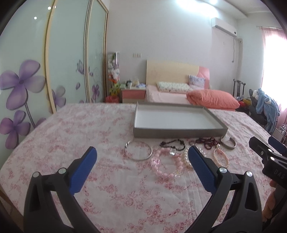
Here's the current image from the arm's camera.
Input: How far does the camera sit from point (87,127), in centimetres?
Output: 33.7 centimetres
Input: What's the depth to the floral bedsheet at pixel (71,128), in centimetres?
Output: 32.2 centimetres
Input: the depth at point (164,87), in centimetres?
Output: 186.5 centimetres
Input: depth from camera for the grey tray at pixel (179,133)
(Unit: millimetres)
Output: 298 millimetres
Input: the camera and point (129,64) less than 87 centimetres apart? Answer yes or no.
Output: no
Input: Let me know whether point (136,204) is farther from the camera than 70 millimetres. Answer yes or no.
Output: yes
